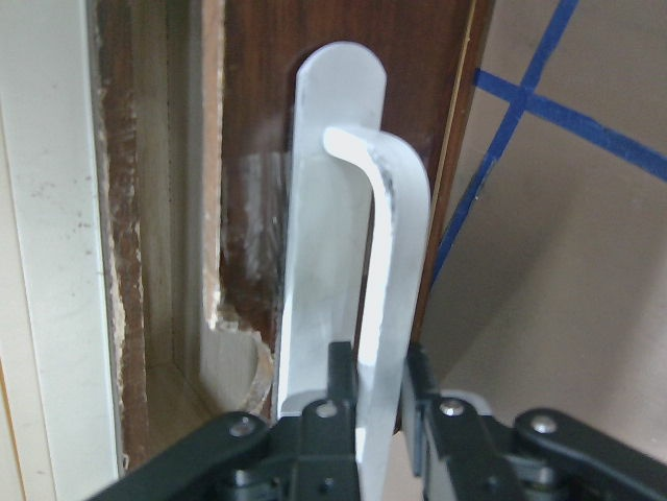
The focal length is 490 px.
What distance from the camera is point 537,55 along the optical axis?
0.837 ft

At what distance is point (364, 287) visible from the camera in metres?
0.161

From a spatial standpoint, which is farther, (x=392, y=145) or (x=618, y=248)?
(x=618, y=248)

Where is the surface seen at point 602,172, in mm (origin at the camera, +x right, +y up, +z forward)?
(129, 38, 240)

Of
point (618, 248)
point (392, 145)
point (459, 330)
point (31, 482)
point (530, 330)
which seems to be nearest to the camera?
point (392, 145)

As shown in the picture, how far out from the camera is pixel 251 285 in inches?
5.47

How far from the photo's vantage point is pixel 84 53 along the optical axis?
161mm

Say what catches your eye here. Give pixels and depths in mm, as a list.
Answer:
- handle [375, 261]: 125 mm

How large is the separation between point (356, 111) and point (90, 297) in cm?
13.3

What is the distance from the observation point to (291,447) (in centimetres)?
10.5

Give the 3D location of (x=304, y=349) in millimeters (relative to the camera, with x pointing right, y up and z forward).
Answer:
(-12, -32, 155)

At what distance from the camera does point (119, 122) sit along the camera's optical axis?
17.0 cm

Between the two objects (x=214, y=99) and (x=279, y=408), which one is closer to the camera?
(x=214, y=99)

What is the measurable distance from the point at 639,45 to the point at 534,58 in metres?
0.051

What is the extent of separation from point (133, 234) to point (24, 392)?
0.255 feet

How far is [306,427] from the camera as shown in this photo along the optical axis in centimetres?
10.4

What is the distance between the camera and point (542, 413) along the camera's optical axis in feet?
0.348

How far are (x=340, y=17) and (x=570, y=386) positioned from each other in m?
0.238
